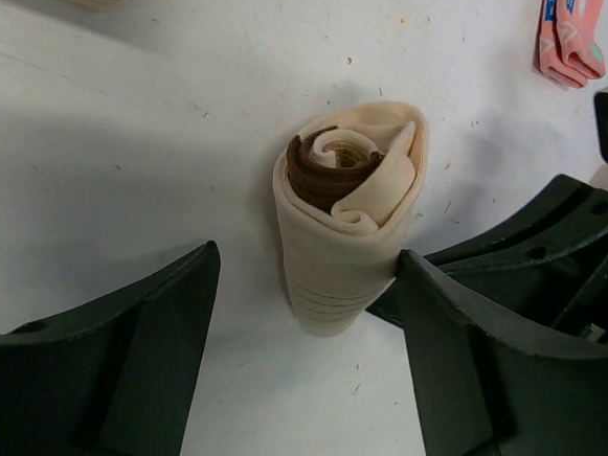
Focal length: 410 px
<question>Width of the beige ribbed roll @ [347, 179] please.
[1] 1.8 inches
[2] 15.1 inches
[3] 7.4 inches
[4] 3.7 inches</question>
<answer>[1]</answer>
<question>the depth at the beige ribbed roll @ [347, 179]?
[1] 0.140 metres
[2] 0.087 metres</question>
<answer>[1]</answer>
